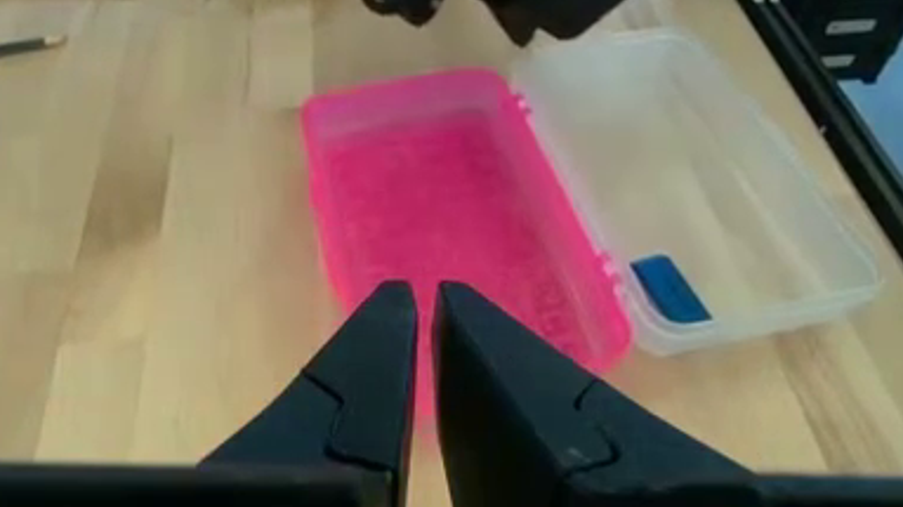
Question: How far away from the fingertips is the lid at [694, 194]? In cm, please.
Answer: 40.4

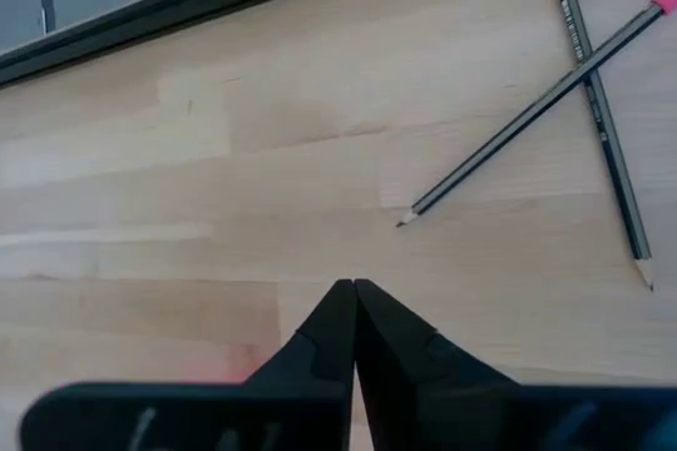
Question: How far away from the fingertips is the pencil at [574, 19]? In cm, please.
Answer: 19.1

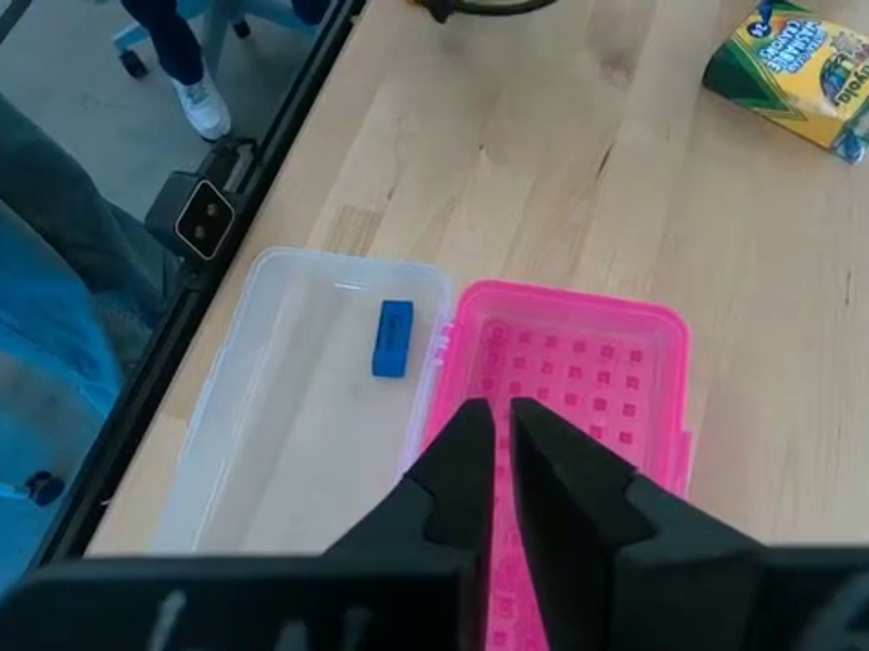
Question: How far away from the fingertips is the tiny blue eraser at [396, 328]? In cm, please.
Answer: 27.2

